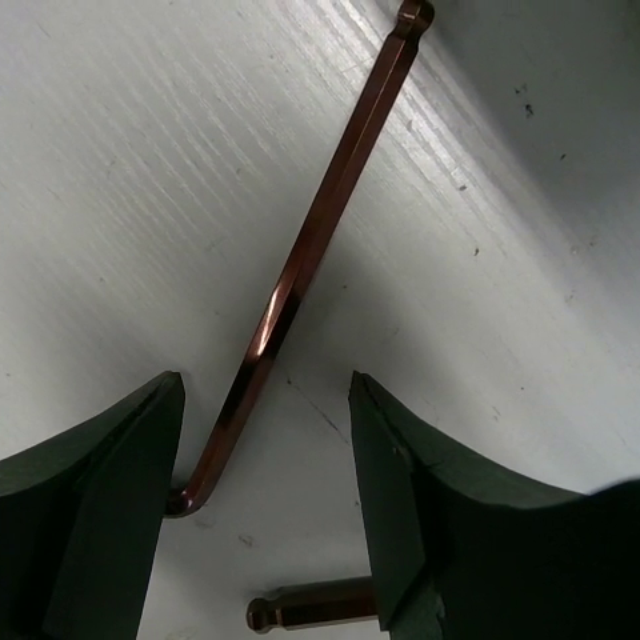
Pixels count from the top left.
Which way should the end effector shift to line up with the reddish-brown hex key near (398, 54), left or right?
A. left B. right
B
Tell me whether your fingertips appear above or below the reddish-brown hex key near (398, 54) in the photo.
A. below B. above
A
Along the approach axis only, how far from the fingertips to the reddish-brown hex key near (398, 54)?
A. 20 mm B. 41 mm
B
